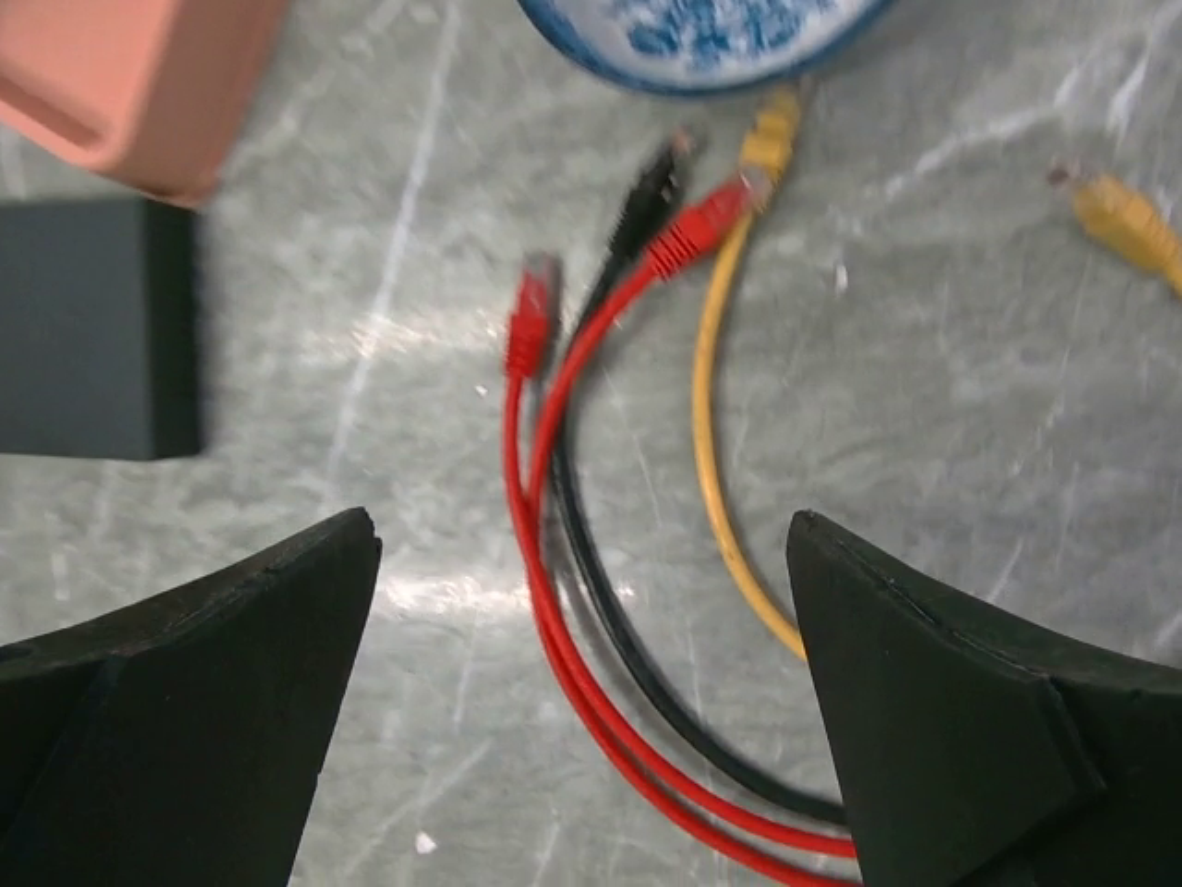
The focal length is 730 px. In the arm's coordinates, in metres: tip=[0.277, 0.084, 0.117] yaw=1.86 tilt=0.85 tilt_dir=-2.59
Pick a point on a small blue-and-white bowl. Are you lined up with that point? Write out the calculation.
Small blue-and-white bowl: at (667, 47)
Spot straight below the gripper: (678, 476)
Gap right in the image ≈ 0.003 m
Gap up in the image ≈ 0.129 m
Image right, in the arm's axes = (cos(yaw), sin(yaw)) = (cos(1.86), sin(1.86)) = (-0.285, 0.958)
Image up, in the arm's axes = (-sin(yaw), cos(yaw)) = (-0.958, -0.285)
Move = gap right × image right + gap up × image up = 0.003 × (-0.285, 0.958) + 0.129 × (-0.958, -0.285) = (-0.124, -0.034) m
Goal = tip + move = (0.277, 0.084) + (-0.124, -0.034) = (0.153, 0.050) m
Length of the move = √((-0.124)² + (-0.034)²) = 0.129 m
Lined up (within 0.02 m)? 0.129 ≥ 0.02, so no
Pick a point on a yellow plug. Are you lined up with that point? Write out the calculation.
Yellow plug: at (1118, 217)
Spot straight below the gripper: (678, 476)
Gap right in the image ≈ 0.128 m
Gap up in the image ≈ 0.079 m
Image right, in the arm's axes = (cos(yaw), sin(yaw)) = (cos(1.86), sin(1.86)) = (-0.285, 0.958)
Image up, in the arm's axes = (-sin(yaw), cos(yaw)) = (-0.958, -0.285)
Move = gap right × image right + gap up × image up = 0.128 × (-0.285, 0.958) + 0.079 × (-0.958, -0.285) = (-0.112, 0.100) m
Goal = tip + move = (0.277, 0.084) + (-0.112, 0.100) = (0.165, 0.184) m
Length of the move = √((-0.112)² + 0.100²) = 0.150 m
Lined up (within 0.02 m)? 0.150 ≥ 0.02, so no
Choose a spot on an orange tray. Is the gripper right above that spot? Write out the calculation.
Orange tray: at (130, 87)
Spot straight below the gripper: (678, 476)
Gap right in the image ≈ -0.182 m
Gap up in the image ≈ 0.132 m
Image right, in the arm's axes = (cos(yaw), sin(yaw)) = (cos(1.86), sin(1.86)) = (-0.285, 0.958)
Image up, in the arm's axes = (-sin(yaw), cos(yaw)) = (-0.958, -0.285)
Move = gap right × image right + gap up × image up = -0.182 × (-0.285, 0.958) + 0.132 × (-0.958, -0.285) = (-0.075, -0.212) m
Goal = tip + move = (0.277, 0.084) + (-0.075, -0.212) = (0.202, -0.128) m
Length of the move = √((-0.075)² + (-0.212)²) = 0.225 m
Lined up (within 0.02 m)? 0.225 ≥ 0.02, so no
